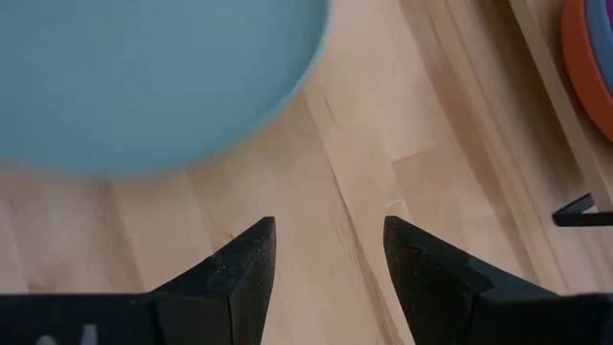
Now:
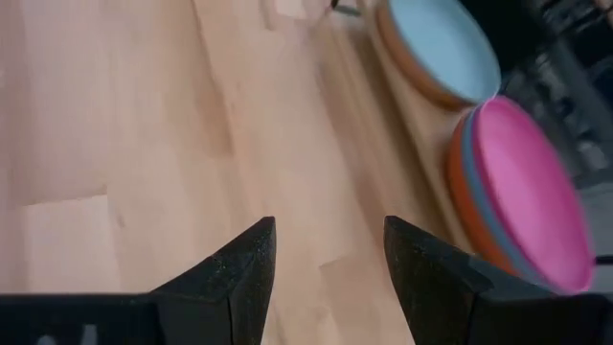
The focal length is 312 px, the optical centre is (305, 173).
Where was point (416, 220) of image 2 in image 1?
[508, 109]
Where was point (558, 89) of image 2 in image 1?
out of view
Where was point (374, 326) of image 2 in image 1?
[454, 223]
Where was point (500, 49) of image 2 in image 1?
out of view
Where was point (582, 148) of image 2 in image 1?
out of view
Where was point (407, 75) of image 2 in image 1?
out of view
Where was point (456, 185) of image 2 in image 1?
[572, 55]
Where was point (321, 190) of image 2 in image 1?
[391, 79]
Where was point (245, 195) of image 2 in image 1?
[305, 89]
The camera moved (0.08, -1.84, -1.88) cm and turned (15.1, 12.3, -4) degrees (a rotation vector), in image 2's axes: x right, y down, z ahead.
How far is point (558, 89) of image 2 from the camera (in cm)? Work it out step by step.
In image 1: out of view, so can't triangulate
Estimated depth ≈ 238.2 cm
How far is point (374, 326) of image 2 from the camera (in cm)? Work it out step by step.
In image 1: (454, 223)
Lens distortion: small
With the camera's turn undone = (454, 223) rotated by (-15.1, -12.3, 4) degrees = (380, 314)
Shift in y = 314 - 326 = -12 px
Pixels from centre = 314 - 173 = 141 px
Depth = (focal length × move down - pixels from centre × move ahead) / shift = (312 × (-1.84) - 141 × (-1.88)) / (-12) = (-574.08 - (-265.08)) / (-12) = -309 / (-12) = 25.8 cm
